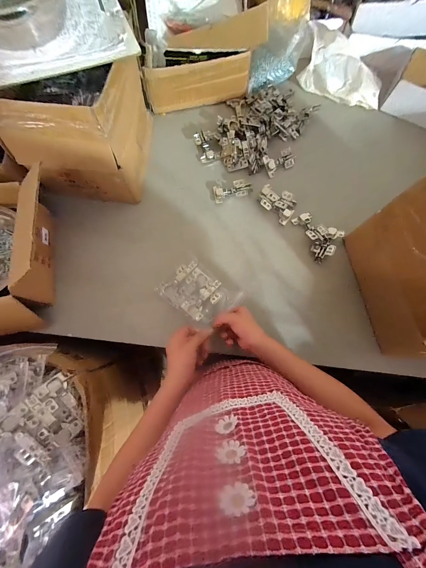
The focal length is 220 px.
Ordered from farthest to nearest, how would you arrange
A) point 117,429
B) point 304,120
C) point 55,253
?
point 304,120
point 55,253
point 117,429

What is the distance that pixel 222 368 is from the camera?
43.7 cm

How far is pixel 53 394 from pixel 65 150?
0.50 m

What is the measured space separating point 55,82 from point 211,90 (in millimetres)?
422

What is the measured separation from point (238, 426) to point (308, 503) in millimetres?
91

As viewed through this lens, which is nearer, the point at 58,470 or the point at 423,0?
the point at 58,470

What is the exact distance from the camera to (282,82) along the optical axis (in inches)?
29.21

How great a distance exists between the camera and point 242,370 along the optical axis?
40.1cm

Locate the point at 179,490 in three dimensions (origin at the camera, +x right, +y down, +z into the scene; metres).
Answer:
(-0.028, 0.177, 0.190)

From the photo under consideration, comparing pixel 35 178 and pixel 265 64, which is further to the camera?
pixel 265 64

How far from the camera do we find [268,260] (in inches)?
22.65

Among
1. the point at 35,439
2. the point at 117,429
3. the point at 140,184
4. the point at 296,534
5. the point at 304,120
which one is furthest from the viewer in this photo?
the point at 304,120

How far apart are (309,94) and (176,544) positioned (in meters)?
1.05

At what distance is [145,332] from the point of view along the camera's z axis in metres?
0.52

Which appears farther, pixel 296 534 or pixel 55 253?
pixel 55 253

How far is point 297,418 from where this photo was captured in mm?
239

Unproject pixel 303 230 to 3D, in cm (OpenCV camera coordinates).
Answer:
(24.3, -14.3, 59.7)

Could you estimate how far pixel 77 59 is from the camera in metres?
0.42

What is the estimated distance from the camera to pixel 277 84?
29.04 inches

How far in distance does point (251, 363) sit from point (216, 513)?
0.28 meters

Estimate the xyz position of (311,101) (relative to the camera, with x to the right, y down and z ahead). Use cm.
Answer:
(31.9, -59.0, 71.9)

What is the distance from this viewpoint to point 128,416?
0.56 m

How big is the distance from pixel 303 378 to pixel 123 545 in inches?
12.49
